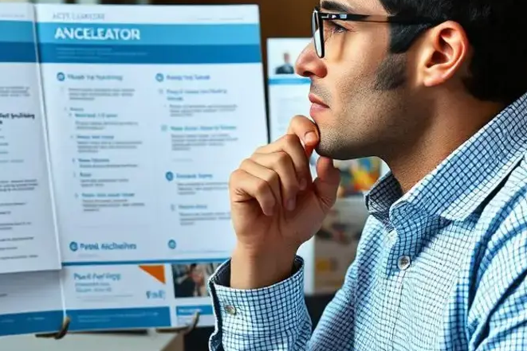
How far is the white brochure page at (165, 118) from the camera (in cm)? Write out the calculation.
Edges: (150, 6), (150, 263)
Physical size ≈ 26.5 cm
Apparent size = 263 - 6 = 257 px
Focal length ≈ 2500 px
Depth = focal length · physical size / apparent size = 2500 · 26.5 / 257 = 257.8 cm
